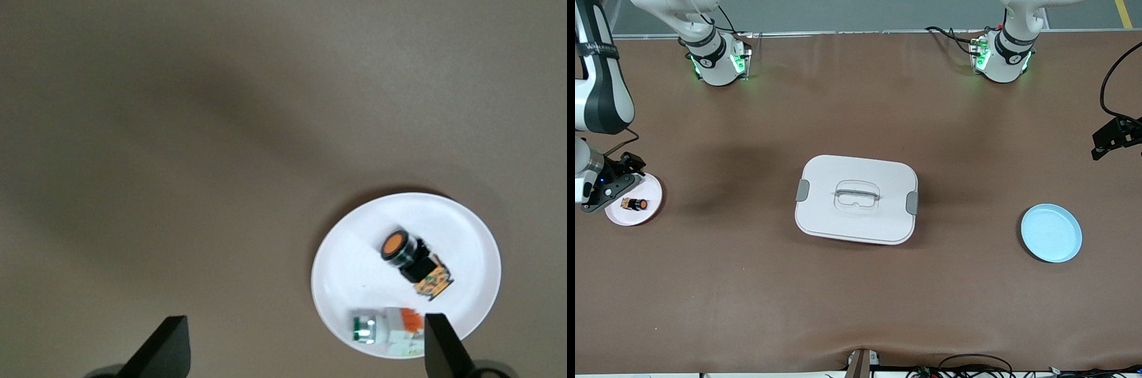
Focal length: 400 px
With the gripper as reference, the white plate at (470,237) sits to the right.
Projected onto the approach axis, the distance from the fingertips to the white plate at (470,237) comes to 22.3 cm.
The gap between the jaw tips and the orange switch at (415,262) is about 22.5 cm.
